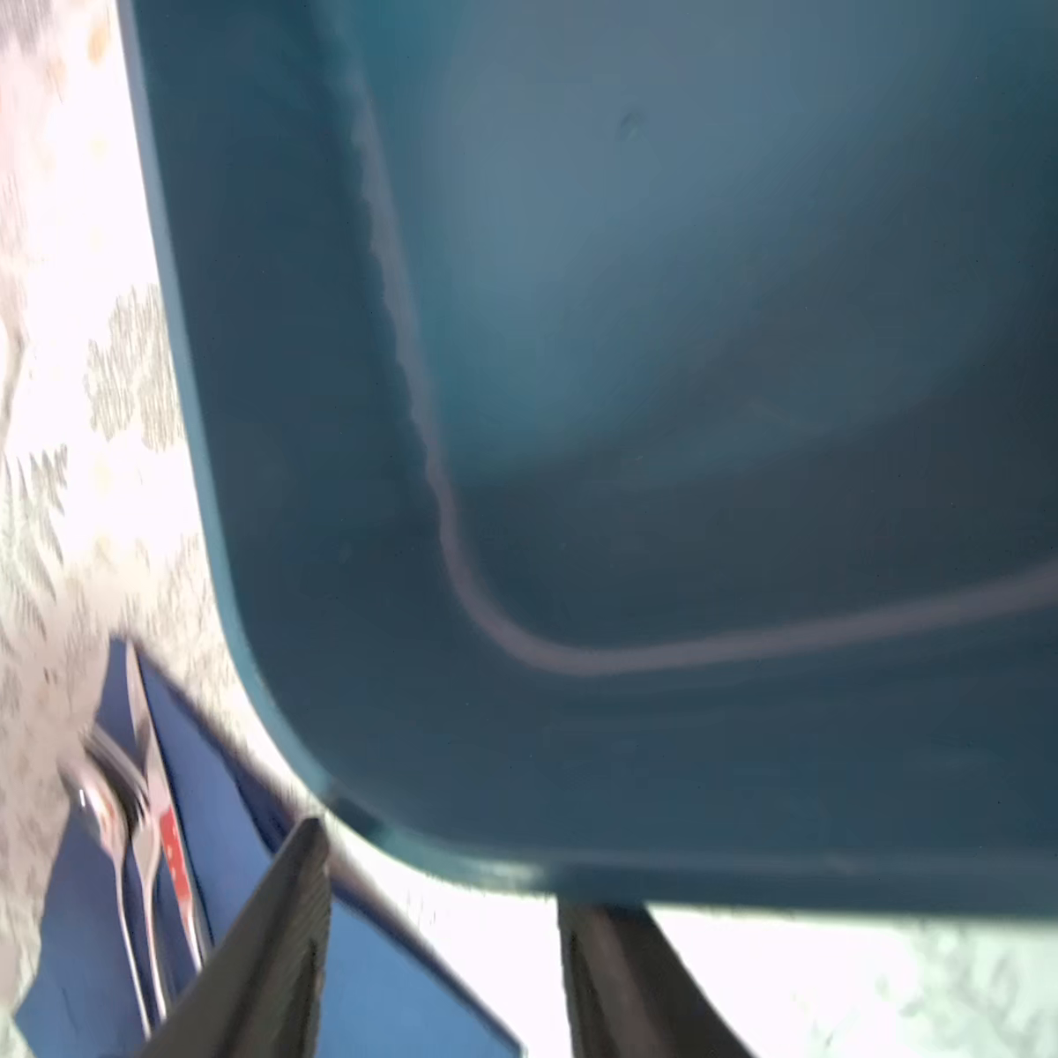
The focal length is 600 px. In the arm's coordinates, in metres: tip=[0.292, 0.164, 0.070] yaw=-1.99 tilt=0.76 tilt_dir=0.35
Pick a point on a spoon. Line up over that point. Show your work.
Spoon: pixel (95, 806)
Where the gripper would land: (567, 752)
Offset right in the picture: about -0.199 m
Offset up in the picture: about -0.050 m
Picture right, in the arm's axes = (cos(yaw), sin(yaw)) = (cos(-1.99), sin(-1.99)) = (-0.407, -0.913)
Picture up, in the arm's axes = (-sin(yaw), cos(yaw)) = (0.913, -0.407)
Move = offset right * picture right + offset up * picture up = -0.199 * (-0.407, -0.913) + (-0.050) * (0.913, -0.407) = (0.035, 0.202) m
New position = tip + move = (0.292, 0.164) + (0.035, 0.202) = (0.327, 0.366) m
Length of the move = sqrt(0.035^2 + 0.202^2) = 0.205 m
Lined up already (within 0.02 m)? 0.205 >= 0.02, so no
